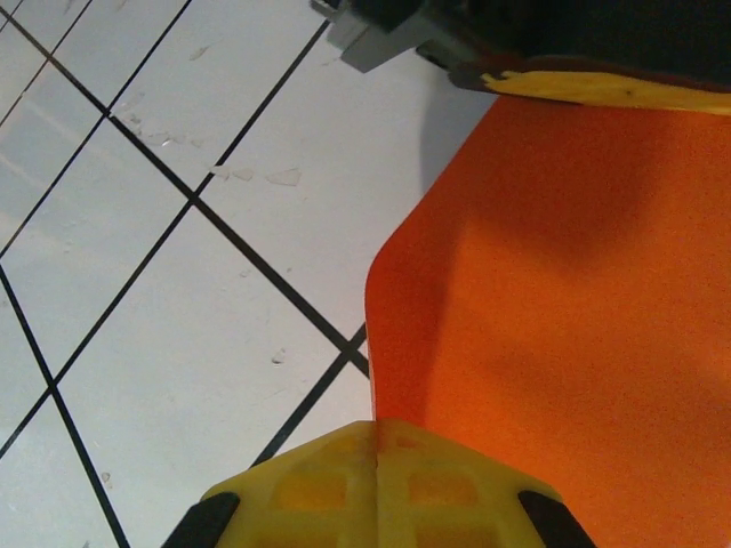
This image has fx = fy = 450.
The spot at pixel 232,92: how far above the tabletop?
It's 0 mm up.
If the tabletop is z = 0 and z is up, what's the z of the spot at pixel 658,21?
Its height is 53 mm.
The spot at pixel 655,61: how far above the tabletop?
Its height is 49 mm.
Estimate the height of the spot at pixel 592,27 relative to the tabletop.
It's 57 mm up.
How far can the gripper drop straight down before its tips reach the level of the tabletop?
I'd estimate 29 mm.
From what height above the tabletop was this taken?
It's 119 mm up.
